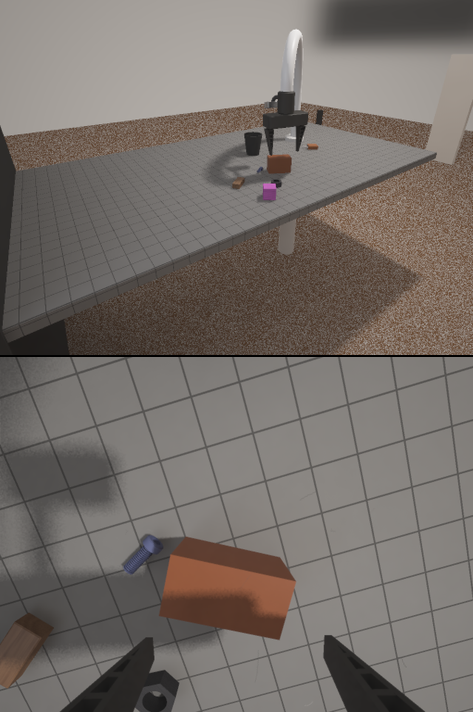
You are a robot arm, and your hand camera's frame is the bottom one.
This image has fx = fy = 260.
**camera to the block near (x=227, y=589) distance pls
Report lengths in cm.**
16.6

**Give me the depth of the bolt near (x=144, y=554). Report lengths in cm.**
20.7

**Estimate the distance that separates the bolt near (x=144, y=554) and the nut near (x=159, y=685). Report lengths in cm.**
11.2

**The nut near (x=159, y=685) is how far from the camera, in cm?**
22.2

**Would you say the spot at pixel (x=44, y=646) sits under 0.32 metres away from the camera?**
yes

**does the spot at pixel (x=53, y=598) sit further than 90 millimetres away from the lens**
yes

